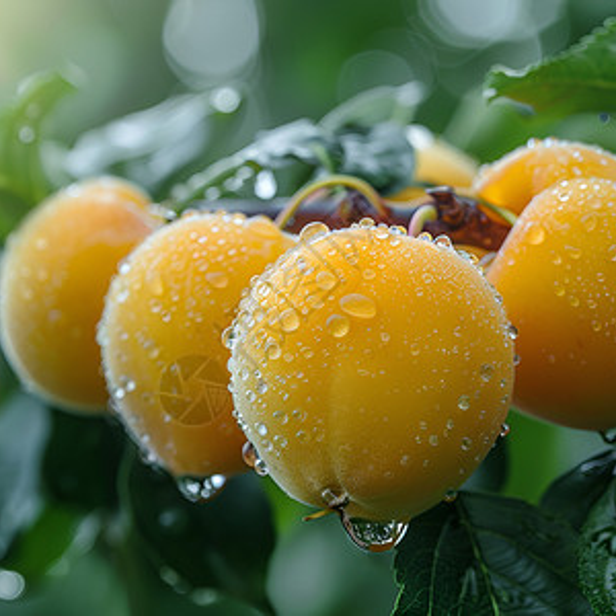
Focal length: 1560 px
Behind the ripe apricot fruit at x=370, y=370, at a greater camera distance, sits the fruit stem at x=331, y=185, by 0.052 m.
The straight-line distance between point x=471, y=403 and the fruit stem at x=331, y=185 is 0.064 m.
Point x=196, y=122 is more remote from the camera than point x=510, y=276 by 0.135 m.
The picture puts the hanging water droplet at x=374, y=532 at a depth of 0.259 m.
Between point x=387, y=148 and point x=471, y=403, the greater distance from the camera belongs to point x=387, y=148.
The hanging water droplet at x=374, y=532 and the ripe apricot fruit at x=370, y=370 are 0.036 m apart.
